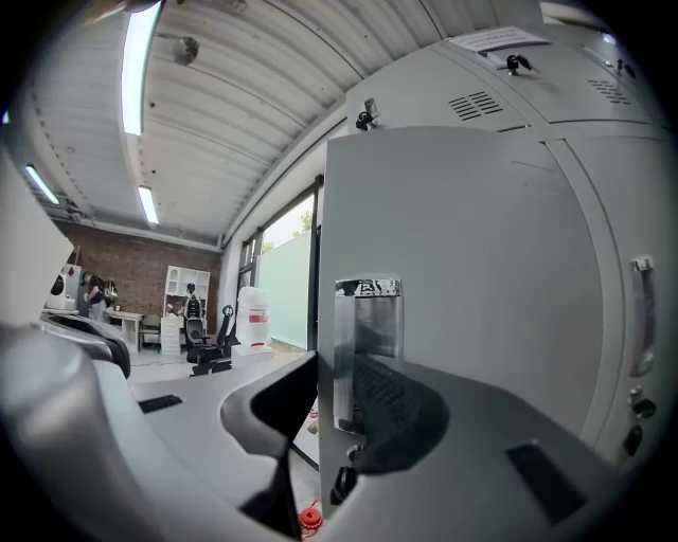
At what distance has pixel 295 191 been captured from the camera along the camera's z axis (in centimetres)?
185.7

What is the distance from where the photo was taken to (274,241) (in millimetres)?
2313

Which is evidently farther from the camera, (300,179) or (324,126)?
(300,179)

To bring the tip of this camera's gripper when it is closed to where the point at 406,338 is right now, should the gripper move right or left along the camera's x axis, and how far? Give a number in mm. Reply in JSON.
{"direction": "right", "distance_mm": 52}

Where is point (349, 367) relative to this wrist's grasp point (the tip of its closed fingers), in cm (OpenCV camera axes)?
(1.4, 1.0, -0.9)

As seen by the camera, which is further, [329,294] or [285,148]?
[285,148]

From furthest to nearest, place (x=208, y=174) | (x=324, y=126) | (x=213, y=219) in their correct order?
(x=213, y=219), (x=208, y=174), (x=324, y=126)

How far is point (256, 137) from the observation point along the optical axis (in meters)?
1.31

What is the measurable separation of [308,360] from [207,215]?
3.88 m

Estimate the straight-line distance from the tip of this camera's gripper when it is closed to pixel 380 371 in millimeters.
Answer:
42

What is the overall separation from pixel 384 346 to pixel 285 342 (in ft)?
6.24

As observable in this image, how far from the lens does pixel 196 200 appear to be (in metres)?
2.14

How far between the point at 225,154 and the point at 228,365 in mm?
2376

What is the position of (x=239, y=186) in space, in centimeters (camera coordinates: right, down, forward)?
(-150.1, -132.4, 204.8)

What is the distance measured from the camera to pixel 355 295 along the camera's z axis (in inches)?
4.22

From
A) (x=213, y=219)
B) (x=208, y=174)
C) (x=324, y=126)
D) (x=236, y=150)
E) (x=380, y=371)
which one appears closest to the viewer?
(x=380, y=371)

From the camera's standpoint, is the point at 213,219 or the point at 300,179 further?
the point at 213,219

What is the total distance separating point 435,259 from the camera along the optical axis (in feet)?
0.33

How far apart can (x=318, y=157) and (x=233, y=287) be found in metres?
3.05

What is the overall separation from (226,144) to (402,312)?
233.3 cm

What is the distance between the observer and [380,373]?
0.243ft

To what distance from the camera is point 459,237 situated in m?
0.10

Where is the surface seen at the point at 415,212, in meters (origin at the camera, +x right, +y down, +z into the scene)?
(0.058, -0.046, 0.108)

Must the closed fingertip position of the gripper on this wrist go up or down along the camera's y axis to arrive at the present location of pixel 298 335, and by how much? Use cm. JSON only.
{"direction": "down", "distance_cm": 58.8}

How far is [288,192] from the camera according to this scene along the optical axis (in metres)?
1.87

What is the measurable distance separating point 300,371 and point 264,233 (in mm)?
3033

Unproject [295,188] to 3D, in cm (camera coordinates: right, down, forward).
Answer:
(-53.5, -104.9, 181.7)
